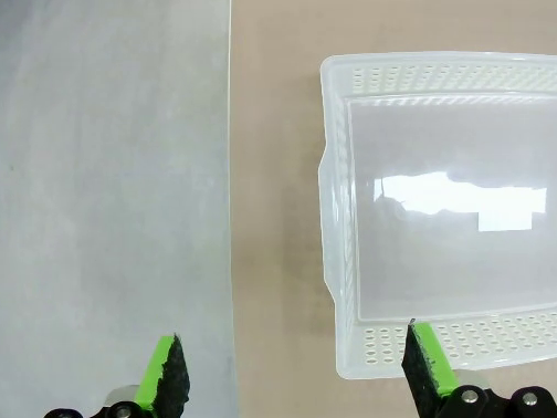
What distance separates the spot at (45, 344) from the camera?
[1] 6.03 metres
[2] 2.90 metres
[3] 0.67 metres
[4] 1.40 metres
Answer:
[4]
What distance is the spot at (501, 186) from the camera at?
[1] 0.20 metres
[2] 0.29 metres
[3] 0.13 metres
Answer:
[2]
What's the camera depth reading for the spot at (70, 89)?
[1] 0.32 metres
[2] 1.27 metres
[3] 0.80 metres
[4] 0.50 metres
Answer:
[2]
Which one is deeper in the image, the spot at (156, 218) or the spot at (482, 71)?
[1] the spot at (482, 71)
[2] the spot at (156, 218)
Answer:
[2]
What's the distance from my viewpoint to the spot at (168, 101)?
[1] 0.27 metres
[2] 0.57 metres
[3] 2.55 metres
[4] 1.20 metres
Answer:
[4]
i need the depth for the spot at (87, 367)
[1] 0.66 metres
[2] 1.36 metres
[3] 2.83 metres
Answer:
[2]
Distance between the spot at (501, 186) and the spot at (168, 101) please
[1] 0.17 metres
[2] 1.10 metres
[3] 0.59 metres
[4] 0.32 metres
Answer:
[2]
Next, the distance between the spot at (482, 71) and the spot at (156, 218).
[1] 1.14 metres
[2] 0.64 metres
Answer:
[1]
